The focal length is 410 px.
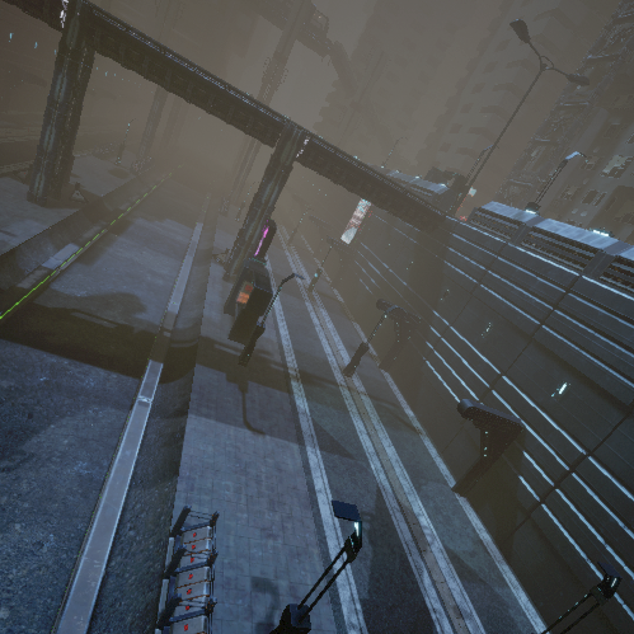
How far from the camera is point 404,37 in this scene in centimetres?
8087

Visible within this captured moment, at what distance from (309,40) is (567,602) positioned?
7619cm

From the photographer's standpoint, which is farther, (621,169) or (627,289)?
(621,169)

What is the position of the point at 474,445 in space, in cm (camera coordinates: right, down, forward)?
(843, 694, 2150)

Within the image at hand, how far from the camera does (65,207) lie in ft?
95.8

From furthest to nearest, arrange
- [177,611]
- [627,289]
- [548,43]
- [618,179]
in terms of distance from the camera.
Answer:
1. [548,43]
2. [618,179]
3. [627,289]
4. [177,611]

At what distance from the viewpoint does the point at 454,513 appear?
18.7 meters

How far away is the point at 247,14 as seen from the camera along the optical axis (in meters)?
77.0

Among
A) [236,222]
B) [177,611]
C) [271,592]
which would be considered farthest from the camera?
[236,222]

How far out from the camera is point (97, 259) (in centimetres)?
2688

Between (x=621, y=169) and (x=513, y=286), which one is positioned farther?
(x=621, y=169)

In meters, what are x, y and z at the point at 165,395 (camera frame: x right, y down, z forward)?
(-6.74, 3.55, 17.76)

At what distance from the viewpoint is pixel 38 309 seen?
19196 millimetres

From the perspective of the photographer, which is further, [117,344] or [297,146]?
[297,146]

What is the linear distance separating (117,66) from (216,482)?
297 feet

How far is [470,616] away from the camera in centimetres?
1364

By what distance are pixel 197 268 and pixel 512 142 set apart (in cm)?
5104

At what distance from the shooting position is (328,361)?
2761cm

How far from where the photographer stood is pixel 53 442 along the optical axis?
13175 mm

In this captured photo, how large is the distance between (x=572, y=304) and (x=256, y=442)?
52.4 ft

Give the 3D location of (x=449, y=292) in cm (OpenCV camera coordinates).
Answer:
(914, -157, 2858)

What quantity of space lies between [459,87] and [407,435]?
6802cm

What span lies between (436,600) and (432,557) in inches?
74.2
